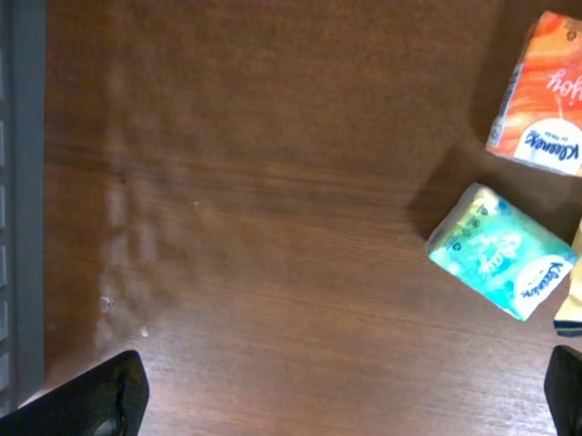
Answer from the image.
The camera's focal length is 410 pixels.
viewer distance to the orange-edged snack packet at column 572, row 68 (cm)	21.0
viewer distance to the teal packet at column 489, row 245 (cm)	23.6
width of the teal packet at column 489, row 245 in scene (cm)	5.3
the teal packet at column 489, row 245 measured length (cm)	7.6
